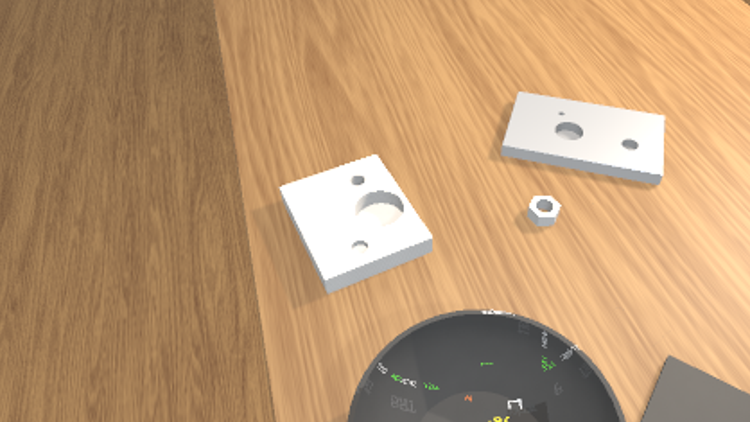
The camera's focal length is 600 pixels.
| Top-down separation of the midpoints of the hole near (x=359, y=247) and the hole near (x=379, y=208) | 4.7 cm |
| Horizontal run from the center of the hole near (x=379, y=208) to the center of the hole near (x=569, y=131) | 22.2 cm |
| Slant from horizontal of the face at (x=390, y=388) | 56 deg |
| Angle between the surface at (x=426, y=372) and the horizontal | 49 deg |
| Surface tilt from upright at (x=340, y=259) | 90 deg |
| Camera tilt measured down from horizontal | 48 deg |
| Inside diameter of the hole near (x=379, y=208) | 4.5 cm |
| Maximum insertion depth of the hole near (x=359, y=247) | 0.6 cm |
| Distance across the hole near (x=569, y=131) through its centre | 2.9 cm |
